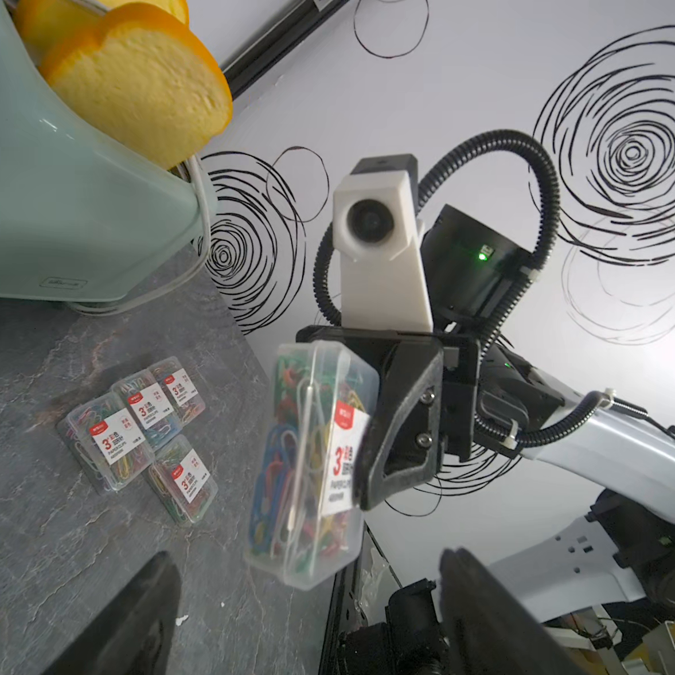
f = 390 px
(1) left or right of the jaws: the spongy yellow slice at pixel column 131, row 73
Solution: left
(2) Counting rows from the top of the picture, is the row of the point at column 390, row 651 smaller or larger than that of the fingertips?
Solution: larger
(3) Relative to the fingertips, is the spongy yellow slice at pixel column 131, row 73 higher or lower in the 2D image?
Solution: higher
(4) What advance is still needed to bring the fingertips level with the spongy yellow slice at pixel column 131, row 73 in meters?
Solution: 0.212m
